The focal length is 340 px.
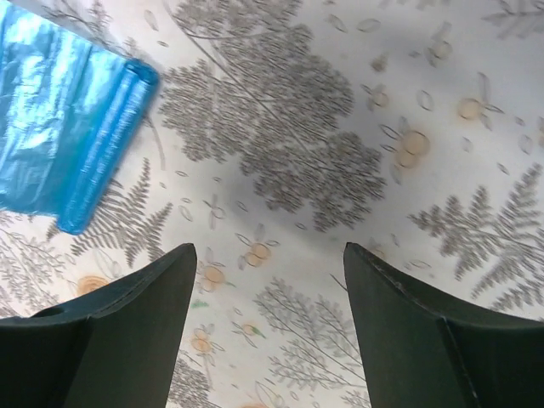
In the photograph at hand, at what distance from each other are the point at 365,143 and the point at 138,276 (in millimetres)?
109

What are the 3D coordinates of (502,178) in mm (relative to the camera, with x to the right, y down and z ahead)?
(98, -13, 141)

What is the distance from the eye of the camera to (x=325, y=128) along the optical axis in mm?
154

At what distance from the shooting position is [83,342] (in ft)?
0.205

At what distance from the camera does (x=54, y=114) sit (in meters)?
0.167

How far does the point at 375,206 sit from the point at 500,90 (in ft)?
0.224

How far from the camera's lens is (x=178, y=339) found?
0.125m

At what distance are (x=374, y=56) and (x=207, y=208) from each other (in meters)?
0.112

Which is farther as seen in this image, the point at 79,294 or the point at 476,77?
the point at 79,294

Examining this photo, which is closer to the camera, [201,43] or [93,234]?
[201,43]

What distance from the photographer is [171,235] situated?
0.657 feet

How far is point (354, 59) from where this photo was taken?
0.459ft

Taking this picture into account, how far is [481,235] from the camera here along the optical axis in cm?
15.2

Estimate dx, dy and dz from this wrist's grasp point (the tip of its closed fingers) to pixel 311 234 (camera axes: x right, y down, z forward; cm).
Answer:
(2.2, -0.5, 2.6)

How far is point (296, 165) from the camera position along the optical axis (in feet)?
0.537

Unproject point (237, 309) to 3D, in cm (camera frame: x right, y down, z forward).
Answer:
(-2.2, 6.3, 20.7)

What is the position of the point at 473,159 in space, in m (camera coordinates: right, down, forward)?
(0.086, -0.021, 0.142)

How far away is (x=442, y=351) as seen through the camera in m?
0.064

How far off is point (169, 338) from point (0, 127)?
140 millimetres

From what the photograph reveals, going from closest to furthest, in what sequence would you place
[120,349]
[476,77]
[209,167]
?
1. [120,349]
2. [476,77]
3. [209,167]

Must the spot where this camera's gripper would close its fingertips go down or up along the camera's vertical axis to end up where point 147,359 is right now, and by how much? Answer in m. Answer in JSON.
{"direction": "down", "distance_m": 0.023}

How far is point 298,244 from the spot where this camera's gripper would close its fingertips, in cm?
3.4

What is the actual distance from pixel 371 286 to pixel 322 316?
0.090 meters

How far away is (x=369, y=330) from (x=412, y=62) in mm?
106

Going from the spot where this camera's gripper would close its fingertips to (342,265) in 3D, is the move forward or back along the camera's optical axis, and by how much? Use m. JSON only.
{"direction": "forward", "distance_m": 0.027}

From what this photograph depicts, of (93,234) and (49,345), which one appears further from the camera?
(93,234)

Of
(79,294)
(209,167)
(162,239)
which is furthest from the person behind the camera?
(79,294)
